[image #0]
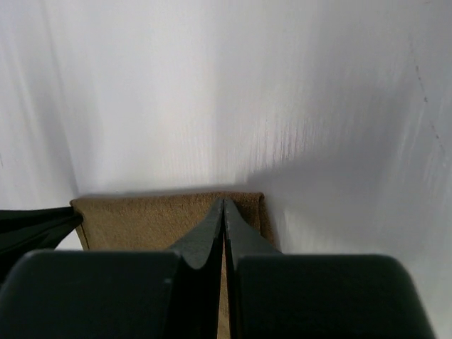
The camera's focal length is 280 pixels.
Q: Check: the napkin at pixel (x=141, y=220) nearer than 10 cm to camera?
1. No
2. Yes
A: 1. No
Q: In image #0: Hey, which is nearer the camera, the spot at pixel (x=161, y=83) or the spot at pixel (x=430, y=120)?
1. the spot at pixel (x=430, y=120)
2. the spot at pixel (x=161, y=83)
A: 1. the spot at pixel (x=430, y=120)
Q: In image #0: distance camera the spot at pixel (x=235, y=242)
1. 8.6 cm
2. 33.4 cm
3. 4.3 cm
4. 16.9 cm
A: 1. 8.6 cm
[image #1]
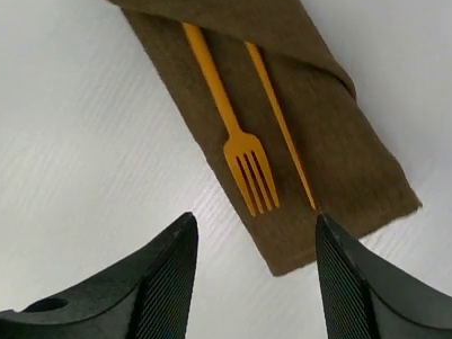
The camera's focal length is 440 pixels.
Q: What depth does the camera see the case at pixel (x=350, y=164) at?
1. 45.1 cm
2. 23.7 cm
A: 2. 23.7 cm
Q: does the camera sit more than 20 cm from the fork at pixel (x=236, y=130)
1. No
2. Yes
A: 2. Yes
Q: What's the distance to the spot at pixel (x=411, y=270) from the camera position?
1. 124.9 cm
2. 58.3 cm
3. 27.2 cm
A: 3. 27.2 cm
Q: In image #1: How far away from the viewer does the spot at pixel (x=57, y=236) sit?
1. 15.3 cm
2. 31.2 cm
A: 2. 31.2 cm
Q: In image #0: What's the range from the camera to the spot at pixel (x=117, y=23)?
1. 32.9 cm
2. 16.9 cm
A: 2. 16.9 cm
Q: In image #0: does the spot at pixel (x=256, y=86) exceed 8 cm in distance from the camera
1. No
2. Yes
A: 2. Yes
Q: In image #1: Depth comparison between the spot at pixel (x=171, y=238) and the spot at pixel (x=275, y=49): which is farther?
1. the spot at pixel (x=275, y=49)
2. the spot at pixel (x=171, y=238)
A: 1. the spot at pixel (x=275, y=49)
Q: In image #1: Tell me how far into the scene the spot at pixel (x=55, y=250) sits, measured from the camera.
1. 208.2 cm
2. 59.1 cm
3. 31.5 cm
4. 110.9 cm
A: 3. 31.5 cm
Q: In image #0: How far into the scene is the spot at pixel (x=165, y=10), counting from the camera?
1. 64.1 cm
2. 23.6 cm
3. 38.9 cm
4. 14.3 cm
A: 4. 14.3 cm
